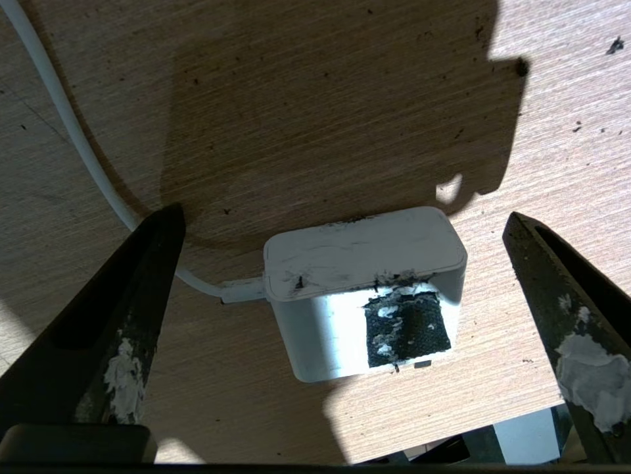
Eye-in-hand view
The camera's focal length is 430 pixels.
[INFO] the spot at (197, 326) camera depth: 16.2 centimeters
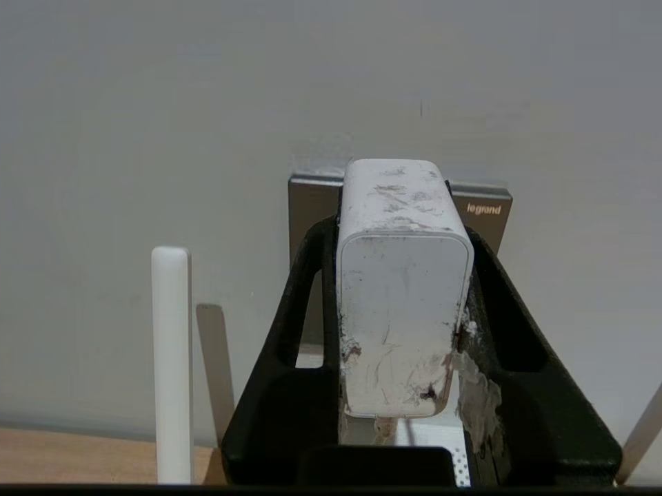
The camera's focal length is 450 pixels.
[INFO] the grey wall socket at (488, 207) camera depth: 18.5 centimeters
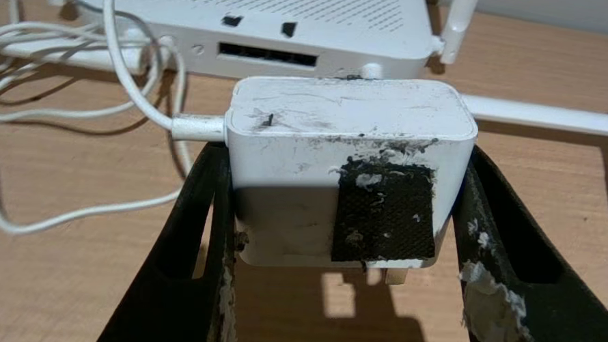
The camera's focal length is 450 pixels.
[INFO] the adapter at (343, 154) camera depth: 10.1 centimeters
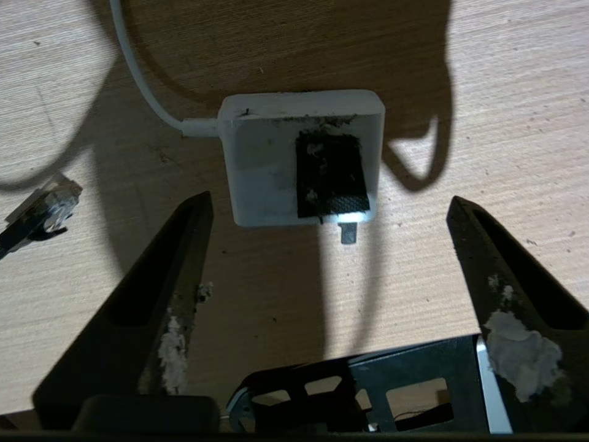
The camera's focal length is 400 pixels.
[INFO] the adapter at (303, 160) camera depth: 13.7 centimeters
